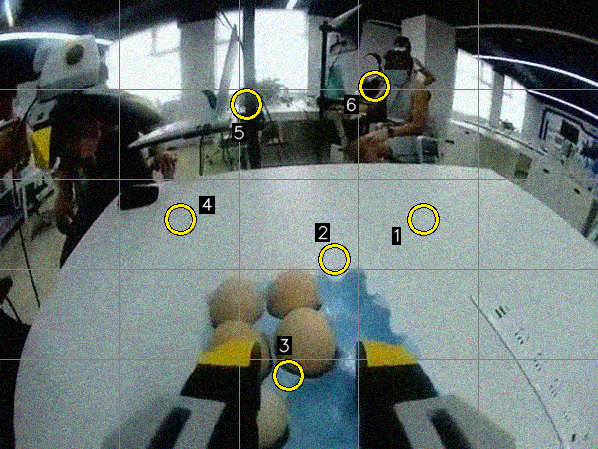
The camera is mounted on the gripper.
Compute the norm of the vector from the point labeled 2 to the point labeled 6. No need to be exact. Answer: 256 centimeters.
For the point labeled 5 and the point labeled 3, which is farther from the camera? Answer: The point labeled 5.
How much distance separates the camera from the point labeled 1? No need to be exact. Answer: 37 centimeters.
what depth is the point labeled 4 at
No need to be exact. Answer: 37 centimeters.
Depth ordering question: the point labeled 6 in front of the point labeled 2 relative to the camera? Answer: Nope.
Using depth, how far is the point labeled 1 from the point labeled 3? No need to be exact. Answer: 34 centimeters.
